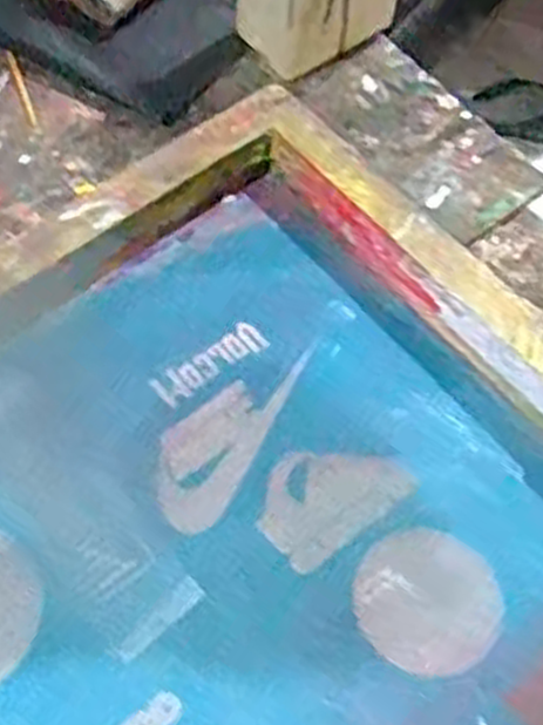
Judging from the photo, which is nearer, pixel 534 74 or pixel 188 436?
pixel 188 436

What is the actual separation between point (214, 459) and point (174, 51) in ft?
0.977

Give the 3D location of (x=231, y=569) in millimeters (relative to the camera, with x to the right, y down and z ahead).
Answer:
(-20, 104, 460)

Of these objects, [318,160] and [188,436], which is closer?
[188,436]

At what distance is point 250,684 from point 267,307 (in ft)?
0.698

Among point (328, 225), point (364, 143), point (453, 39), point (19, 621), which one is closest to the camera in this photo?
point (19, 621)

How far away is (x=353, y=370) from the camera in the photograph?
521 mm

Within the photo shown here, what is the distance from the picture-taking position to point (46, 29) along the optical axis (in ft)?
2.069

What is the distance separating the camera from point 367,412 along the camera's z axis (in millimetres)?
509

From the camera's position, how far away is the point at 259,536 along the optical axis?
471 mm

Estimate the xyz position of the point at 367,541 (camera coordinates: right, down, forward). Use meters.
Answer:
(0.049, 0.092, 0.476)

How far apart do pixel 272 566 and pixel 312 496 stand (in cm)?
4.4

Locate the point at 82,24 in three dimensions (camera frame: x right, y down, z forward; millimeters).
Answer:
(-129, -229, 631)

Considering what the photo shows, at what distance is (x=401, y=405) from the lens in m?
0.511

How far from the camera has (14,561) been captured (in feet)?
1.507

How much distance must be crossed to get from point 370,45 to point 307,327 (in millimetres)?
234

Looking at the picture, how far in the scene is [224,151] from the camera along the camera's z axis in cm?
54.7

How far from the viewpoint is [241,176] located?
573 mm

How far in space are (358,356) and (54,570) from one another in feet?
0.664

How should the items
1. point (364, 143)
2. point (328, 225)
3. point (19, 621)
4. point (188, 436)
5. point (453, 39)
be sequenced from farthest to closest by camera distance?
point (453, 39)
point (364, 143)
point (328, 225)
point (188, 436)
point (19, 621)

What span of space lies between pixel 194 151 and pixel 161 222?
0.147 feet

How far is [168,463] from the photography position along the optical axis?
48.9cm

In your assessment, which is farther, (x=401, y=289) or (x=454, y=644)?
(x=401, y=289)
